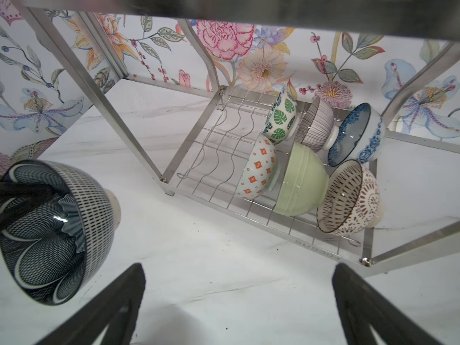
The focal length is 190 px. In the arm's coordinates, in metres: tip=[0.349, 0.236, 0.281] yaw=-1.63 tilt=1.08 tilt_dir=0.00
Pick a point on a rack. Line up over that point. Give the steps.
Rack: pixel (201, 174)
Where the gripper would land: (252, 297)
Error right in the image ≈ -0.109 m
Error up in the image ≈ 0.225 m
Image right, in the arm's axes = (cos(yaw), sin(yaw)) = (cos(-1.63), sin(-1.63)) = (-0.059, -0.998)
Image up, in the arm's axes = (-sin(yaw), cos(yaw)) = (0.998, -0.059)
Move = error right · image right + error up · image up = -0.109 · (-0.059, -0.998) + 0.225 · (0.998, -0.059) = (0.231, 0.096) m
Goal = tip + move = (0.349, 0.236) + (0.231, 0.096) = (0.580, 0.332) m
Length of the move = √(0.231² + 0.096²) = 0.250 m
Lined up to begin with (within 0.02 m)? 0.250 ≥ 0.02, so no
